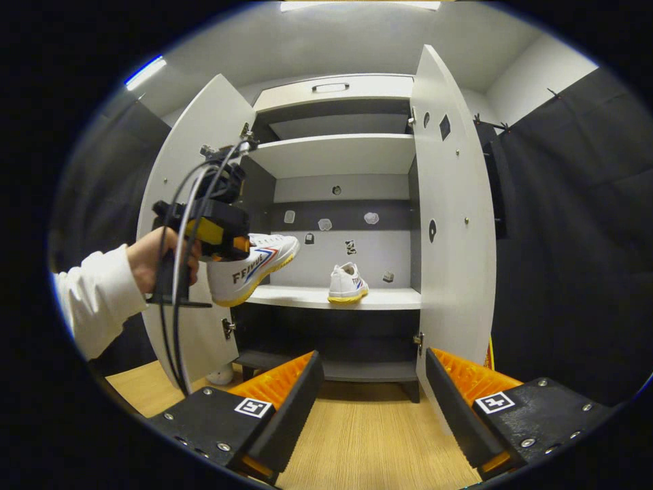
the point at (x=437, y=93) to the point at (x=308, y=131) straight line (millimeters): 574
the point at (x=465, y=184) to the point at (x=326, y=186) dist (millimeters): 649
the point at (x=465, y=184) z distance from camera (millimeters): 198
the point at (x=401, y=116) depth (millimeters): 577
the point at (x=326, y=186) vs the point at (x=297, y=350) farther: point at (x=326, y=186)
range to the point at (x=308, y=131) (millimeters): 722
the point at (x=360, y=211) camera range (millimeters): 772
3D distance between the point at (x=360, y=211) and the point at (x=297, y=350) (millimeters): 581
